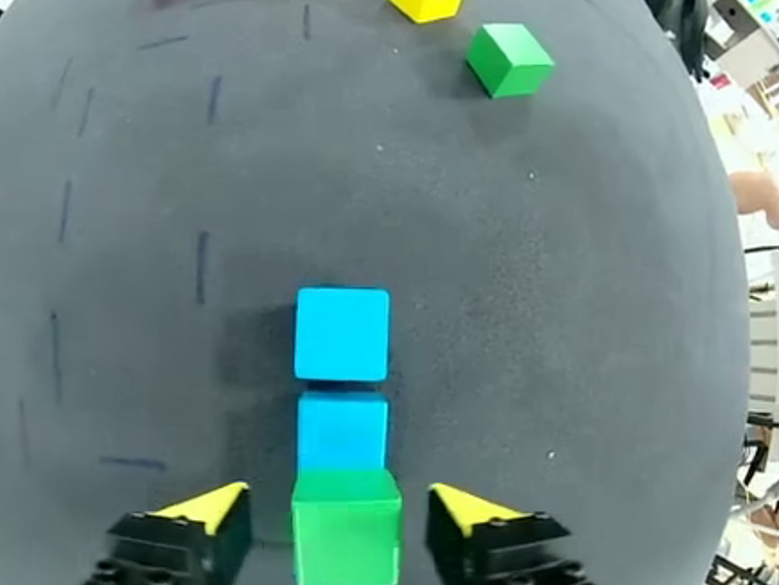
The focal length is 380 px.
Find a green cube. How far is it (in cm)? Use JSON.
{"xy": [345, 510], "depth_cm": 9.5}
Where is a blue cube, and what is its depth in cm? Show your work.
Location: (341, 322)
Endpoints: (297, 332), (387, 336)
Apparent span = √((387 − 297)² + (336 − 332)²) = 90 px
Actual span ≈ 2.9 cm
Depth = focal length × actual span ÷ apparent span = 380 × 2.9 ÷ 90 = 12.2 cm
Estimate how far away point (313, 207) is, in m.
0.152
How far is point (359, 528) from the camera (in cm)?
9.5
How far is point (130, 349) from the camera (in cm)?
15.1
